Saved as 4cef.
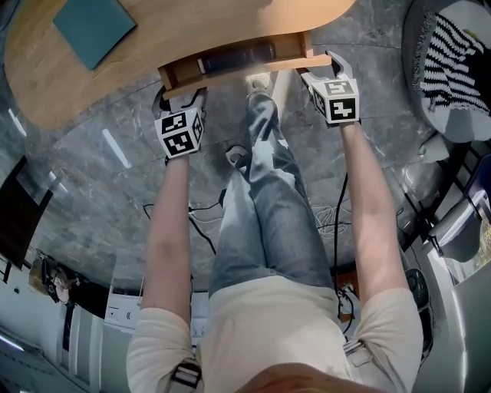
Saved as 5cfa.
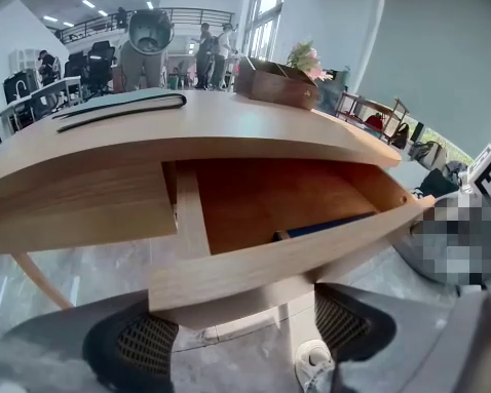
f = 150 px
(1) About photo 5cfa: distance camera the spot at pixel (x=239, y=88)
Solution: 41.6 centimetres
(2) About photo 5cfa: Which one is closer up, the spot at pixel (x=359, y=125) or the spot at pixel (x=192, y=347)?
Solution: the spot at pixel (x=192, y=347)
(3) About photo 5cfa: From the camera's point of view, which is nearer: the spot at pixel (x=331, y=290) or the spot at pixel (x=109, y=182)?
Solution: the spot at pixel (x=331, y=290)
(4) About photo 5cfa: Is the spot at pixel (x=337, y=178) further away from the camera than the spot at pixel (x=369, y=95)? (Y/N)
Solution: N
